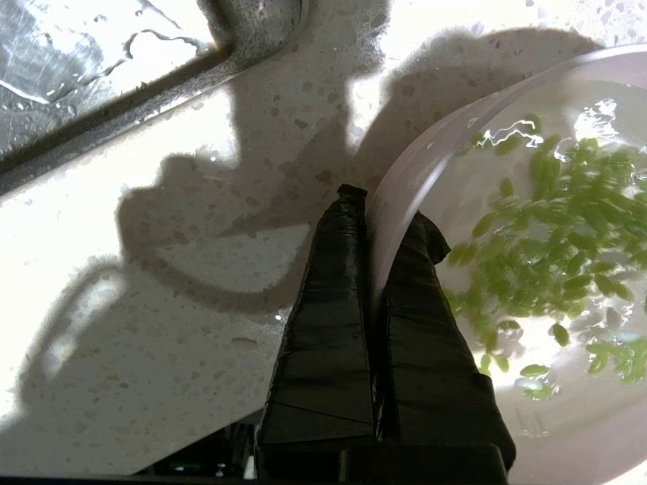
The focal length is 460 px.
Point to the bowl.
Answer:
(573, 423)

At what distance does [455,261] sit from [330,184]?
5.2cm

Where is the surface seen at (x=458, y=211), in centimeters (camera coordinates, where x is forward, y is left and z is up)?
(14.7, -4.3, 1.0)

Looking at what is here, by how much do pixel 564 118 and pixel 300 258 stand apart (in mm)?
91

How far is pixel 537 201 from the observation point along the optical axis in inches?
5.93

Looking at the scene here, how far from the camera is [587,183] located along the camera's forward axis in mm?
150

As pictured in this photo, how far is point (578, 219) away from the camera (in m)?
0.152

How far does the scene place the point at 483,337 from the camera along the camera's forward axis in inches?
6.25

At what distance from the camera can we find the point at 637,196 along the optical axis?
0.151m

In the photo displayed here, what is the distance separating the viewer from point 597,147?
14.8 cm

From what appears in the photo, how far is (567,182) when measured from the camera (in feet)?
0.492

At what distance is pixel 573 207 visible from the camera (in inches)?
5.95

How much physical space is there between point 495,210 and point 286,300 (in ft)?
0.241

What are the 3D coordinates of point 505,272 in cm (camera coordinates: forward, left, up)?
(15.4, -6.1, -1.0)

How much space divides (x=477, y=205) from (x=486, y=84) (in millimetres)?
37
